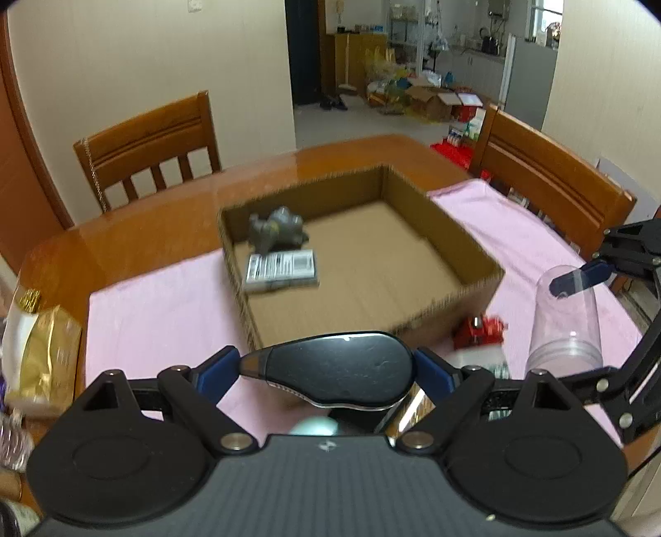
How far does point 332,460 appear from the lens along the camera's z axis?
0.179 feet

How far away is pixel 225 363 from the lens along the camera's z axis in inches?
5.05

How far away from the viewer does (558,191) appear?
18.54 inches

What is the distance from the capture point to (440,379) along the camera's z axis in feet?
0.379

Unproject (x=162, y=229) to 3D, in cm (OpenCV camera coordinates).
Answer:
(-27.9, -8.2, 46.4)

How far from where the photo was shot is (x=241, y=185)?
0.542m

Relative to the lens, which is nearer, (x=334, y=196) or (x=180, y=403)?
(x=180, y=403)

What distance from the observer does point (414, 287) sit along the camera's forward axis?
347mm

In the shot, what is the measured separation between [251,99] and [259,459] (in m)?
2.156

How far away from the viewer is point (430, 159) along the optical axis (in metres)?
0.604

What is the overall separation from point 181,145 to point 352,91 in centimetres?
330.0

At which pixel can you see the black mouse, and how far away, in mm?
(338, 365), 133 mm

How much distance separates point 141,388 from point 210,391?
34mm

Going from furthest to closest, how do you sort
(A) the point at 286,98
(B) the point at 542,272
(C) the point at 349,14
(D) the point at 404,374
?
(C) the point at 349,14 → (A) the point at 286,98 → (B) the point at 542,272 → (D) the point at 404,374

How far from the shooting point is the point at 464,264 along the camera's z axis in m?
0.335

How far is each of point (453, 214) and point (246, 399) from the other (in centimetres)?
40.5

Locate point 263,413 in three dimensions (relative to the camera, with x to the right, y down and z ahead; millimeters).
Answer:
(-60, 129, 268)

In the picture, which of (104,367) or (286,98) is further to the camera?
(286,98)
